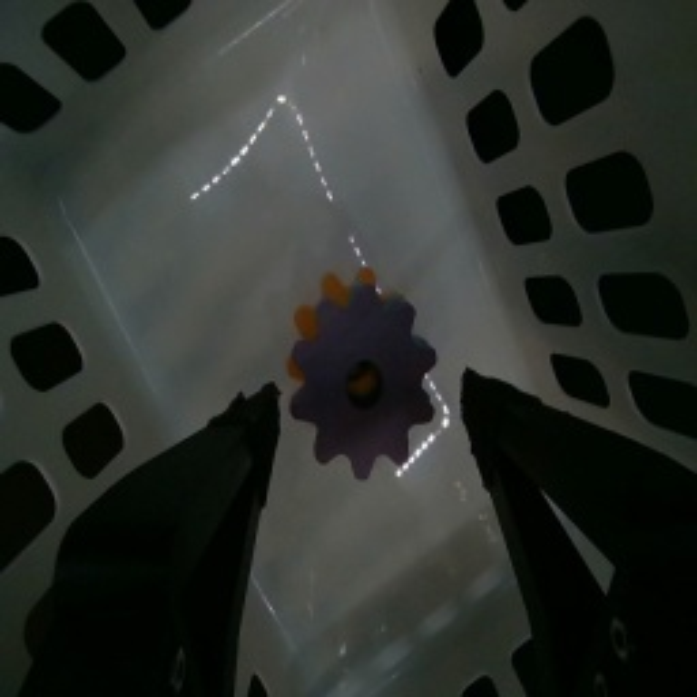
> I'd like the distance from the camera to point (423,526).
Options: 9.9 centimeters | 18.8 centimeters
18.8 centimeters
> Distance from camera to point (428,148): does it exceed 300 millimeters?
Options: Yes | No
No
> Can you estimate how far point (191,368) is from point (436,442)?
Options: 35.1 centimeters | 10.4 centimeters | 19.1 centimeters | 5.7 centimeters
10.4 centimeters
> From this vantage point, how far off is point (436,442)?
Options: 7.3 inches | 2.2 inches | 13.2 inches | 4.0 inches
7.3 inches
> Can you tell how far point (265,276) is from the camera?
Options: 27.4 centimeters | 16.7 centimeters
16.7 centimeters
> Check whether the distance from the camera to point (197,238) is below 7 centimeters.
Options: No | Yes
No
